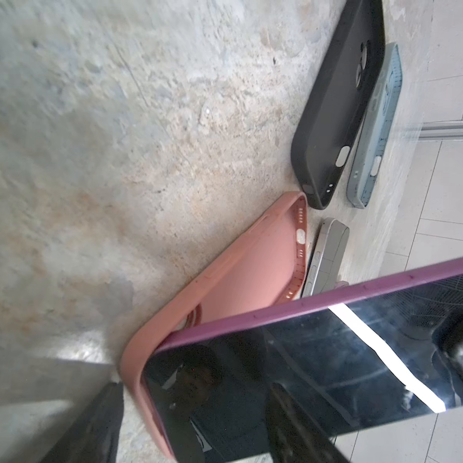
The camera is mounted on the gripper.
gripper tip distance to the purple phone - 60 mm
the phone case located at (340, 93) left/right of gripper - right
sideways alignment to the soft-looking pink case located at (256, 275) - right by 39 mm
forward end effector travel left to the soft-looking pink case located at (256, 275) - 74 mm
